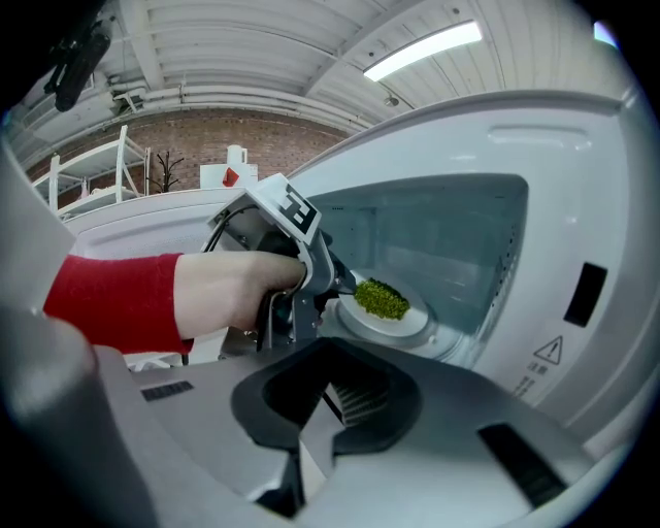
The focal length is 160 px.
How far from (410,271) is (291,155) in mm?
2164

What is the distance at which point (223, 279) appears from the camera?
92 millimetres

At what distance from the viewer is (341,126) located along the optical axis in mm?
1911

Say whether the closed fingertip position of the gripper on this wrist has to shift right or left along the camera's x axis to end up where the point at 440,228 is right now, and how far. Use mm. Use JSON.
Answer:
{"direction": "right", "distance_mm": 229}

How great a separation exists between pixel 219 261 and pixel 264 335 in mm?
64

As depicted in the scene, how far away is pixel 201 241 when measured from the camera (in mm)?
194

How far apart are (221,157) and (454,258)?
87.35 inches

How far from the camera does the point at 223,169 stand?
3.380ft

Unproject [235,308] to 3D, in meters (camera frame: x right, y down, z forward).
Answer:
(-0.066, 0.034, 0.095)

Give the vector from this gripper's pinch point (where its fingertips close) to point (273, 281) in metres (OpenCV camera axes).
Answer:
(-0.039, -0.036, 0.014)

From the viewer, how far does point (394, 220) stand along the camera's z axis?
34.8 cm

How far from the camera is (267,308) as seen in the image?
0.110 metres

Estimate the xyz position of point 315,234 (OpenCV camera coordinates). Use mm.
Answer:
(-14, -22, 130)

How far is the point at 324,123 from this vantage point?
1844 millimetres

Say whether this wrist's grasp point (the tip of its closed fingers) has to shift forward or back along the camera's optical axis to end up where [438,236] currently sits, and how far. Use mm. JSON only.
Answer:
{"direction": "forward", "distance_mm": 172}

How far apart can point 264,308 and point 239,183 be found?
1.440 meters

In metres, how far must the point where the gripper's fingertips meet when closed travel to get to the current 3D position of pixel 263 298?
0.051

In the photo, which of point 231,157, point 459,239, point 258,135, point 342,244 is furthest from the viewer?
point 258,135

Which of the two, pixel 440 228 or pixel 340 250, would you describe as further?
pixel 340 250

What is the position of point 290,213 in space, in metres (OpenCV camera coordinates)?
(-0.032, -0.036, 0.116)

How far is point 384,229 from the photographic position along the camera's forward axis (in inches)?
14.73

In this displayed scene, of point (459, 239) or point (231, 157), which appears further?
point (231, 157)

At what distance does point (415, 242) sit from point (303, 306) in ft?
0.994

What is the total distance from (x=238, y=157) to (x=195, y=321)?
1644 mm

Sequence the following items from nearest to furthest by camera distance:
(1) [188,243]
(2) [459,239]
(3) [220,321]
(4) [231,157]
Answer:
1. (3) [220,321]
2. (1) [188,243]
3. (2) [459,239]
4. (4) [231,157]

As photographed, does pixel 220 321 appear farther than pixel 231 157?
No

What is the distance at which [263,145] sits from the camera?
1.587m
